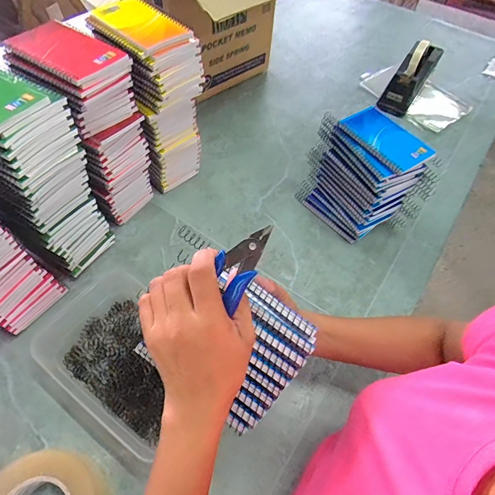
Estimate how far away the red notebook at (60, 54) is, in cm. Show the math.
Opposite edges: (4, 43), (130, 70)
Physical size ≈ 16.3 cm
Apparent size = sqrt((130 - 4)^2 + (70 - 43)^2) = 129 px
Focal length ≈ 330 px
Depth = focal length * physical size / apparent size = 330 * 16.3 / 129 = 41.7 cm
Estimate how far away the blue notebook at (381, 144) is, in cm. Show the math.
Opposite edges: (350, 115), (420, 165)
Physical size ≈ 13.3 cm
Apparent size = sqrt((420 - 350)^2 + (165 - 115)^2) = 86 px
Depth = focal length * physical size / apparent size = 330 * 13.3 / 86 = 51.0 cm
